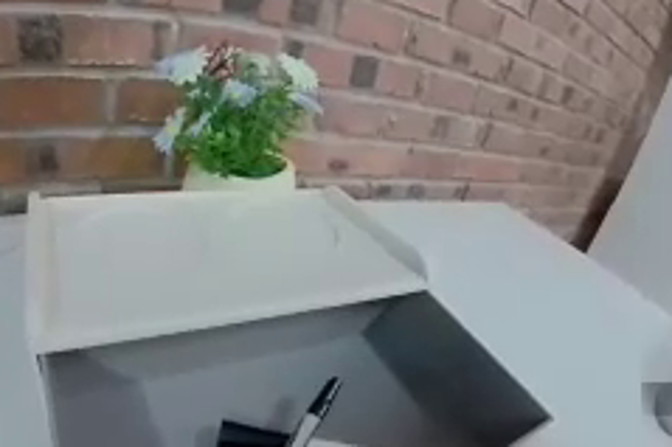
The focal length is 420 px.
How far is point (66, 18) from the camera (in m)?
0.324
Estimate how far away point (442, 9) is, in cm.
50.4
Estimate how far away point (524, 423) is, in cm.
22.2
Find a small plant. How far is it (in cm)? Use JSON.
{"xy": [240, 111], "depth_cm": 34.1}
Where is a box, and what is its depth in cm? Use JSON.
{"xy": [178, 316], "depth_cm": 20.2}
